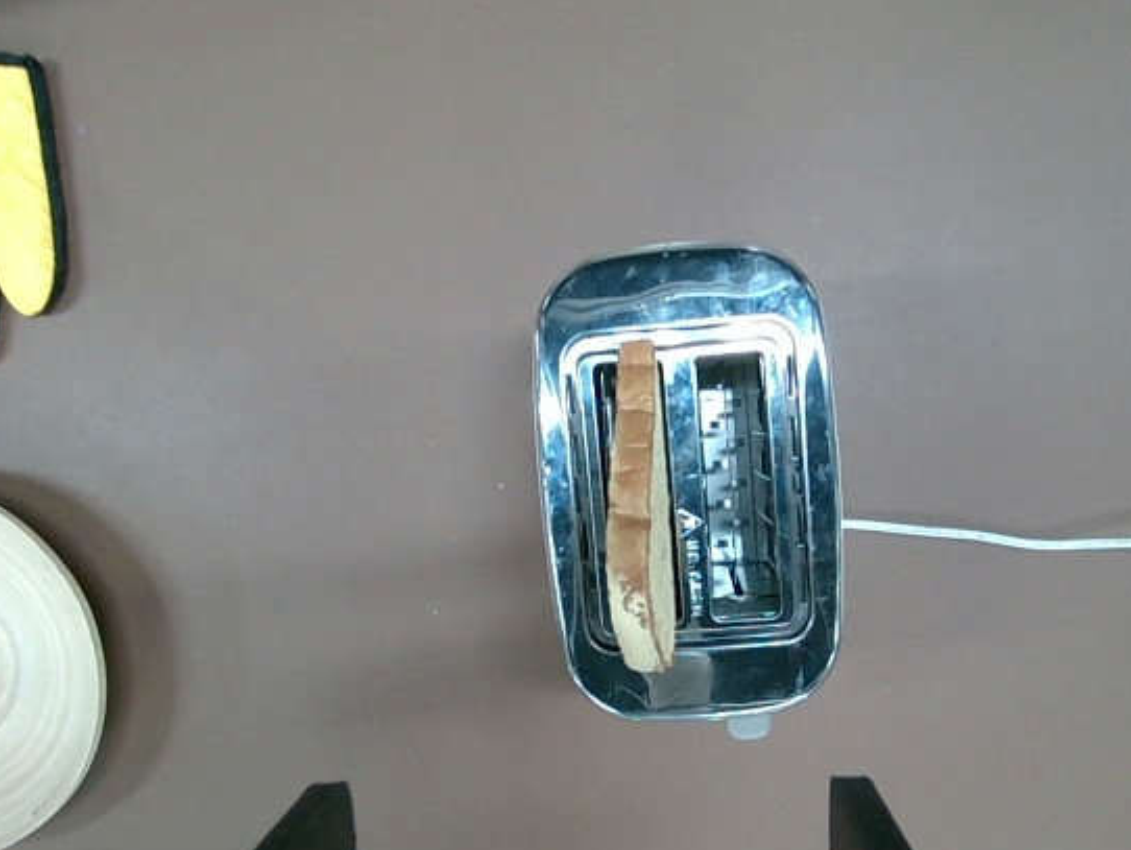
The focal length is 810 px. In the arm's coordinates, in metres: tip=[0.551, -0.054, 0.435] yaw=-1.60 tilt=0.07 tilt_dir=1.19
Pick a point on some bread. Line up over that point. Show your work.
Bread: at (637, 539)
Going straight down, the gripper lands at: (645, 606)
Offset right in the picture ≈ -0.003 m
Offset up in the picture ≈ 0.027 m
Picture right, in the arm's axes = (cos(yaw), sin(yaw)) = (cos(-1.60), sin(-1.60)) = (-0.029, -1.000)
Picture up, in the arm's axes = (-sin(yaw), cos(yaw)) = (1.000, -0.029)
Move = offset right × picture right + offset up × picture up = -0.003 × (-0.029, -1.000) + 0.027 × (1.000, -0.029) = (0.027, 0.002) m
Target = tip + move = (0.551, -0.054) + (0.027, 0.002) = (0.578, -0.052) m
Distance to move = √(0.027² + 0.002²) = 0.027 m
Lined up already (within 0.02 m)? 0.027 ≥ 0.02, so no
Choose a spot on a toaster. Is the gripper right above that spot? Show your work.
Toaster: at (731, 314)
Going straight down, the gripper lands at: (645, 606)
Offset right in the picture ≈ 0.040 m
Offset up in the picture ≈ 0.129 m
Picture right, in the arm's axes = (cos(yaw), sin(yaw)) = (cos(-1.60), sin(-1.60)) = (-0.029, -1.000)
Picture up, in the arm's axes = (-sin(yaw), cos(yaw)) = (1.000, -0.029)
Move = offset right × picture right + offset up × picture up = 0.040 × (-0.029, -1.000) + 0.129 × (1.000, -0.029) = (0.128, -0.044) m
Target = tip + move = (0.551, -0.054) + (0.128, -0.044) = (0.679, -0.098) m
Distance to move = √(0.128² + (-0.044)²) = 0.135 m
Lined up (within 0.02 m)? 0.135 ≥ 0.02, so no
